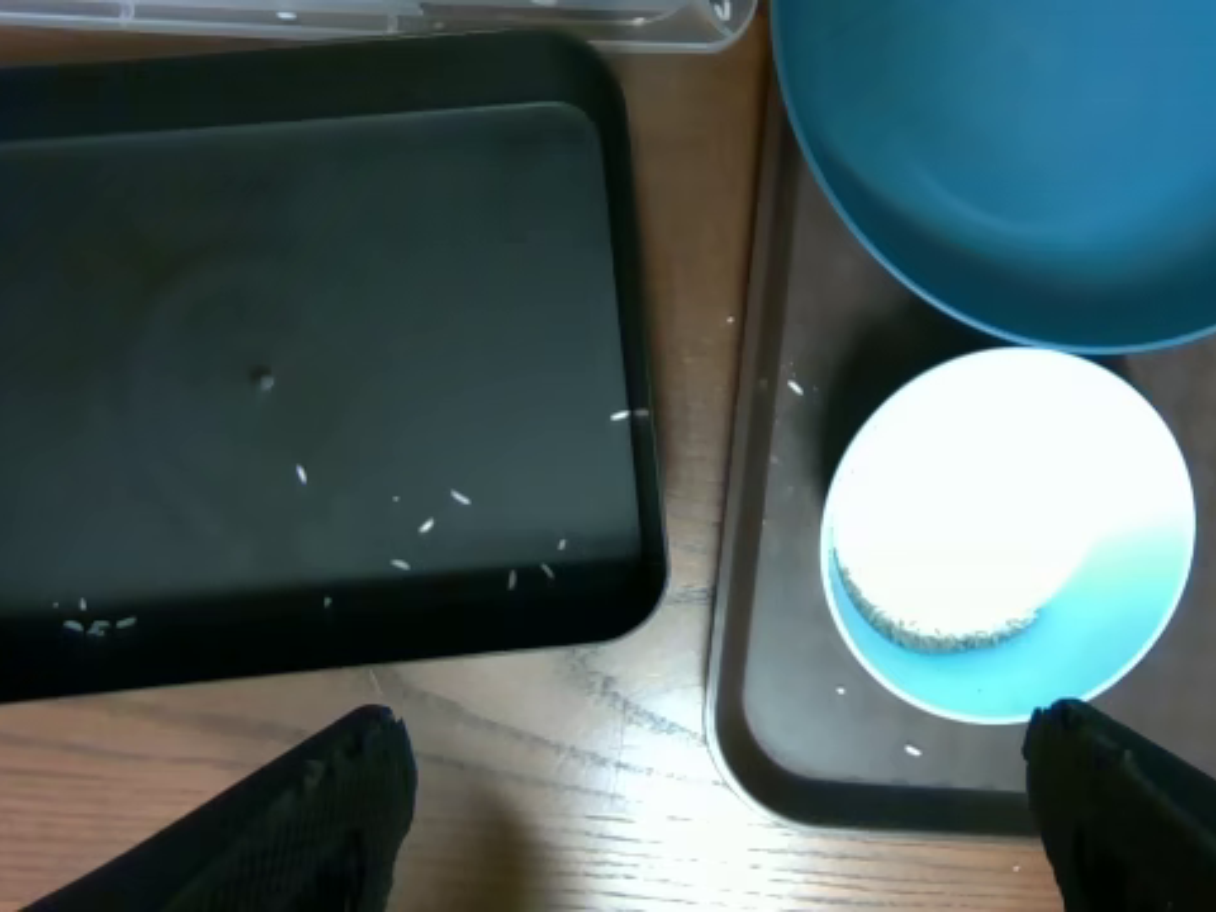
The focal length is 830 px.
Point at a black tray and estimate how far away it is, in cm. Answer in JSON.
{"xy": [269, 257], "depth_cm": 27.8}
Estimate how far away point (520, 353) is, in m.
0.287
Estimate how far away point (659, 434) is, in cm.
29.5
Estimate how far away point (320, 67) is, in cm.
26.0
